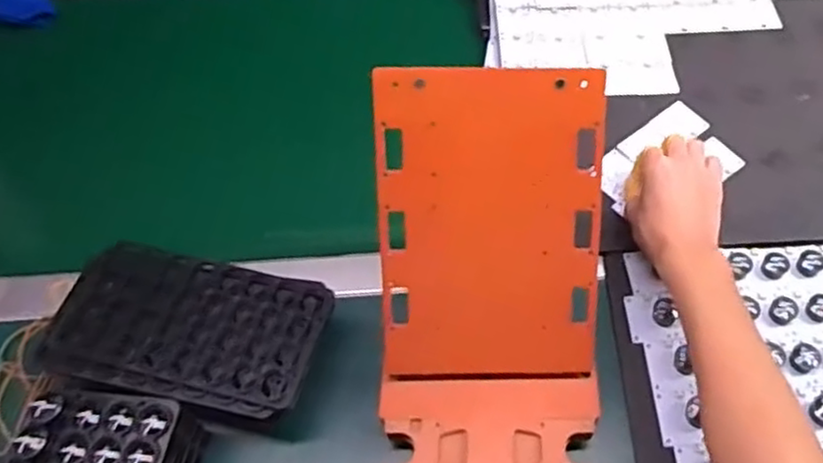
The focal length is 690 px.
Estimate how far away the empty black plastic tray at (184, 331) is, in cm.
54.6
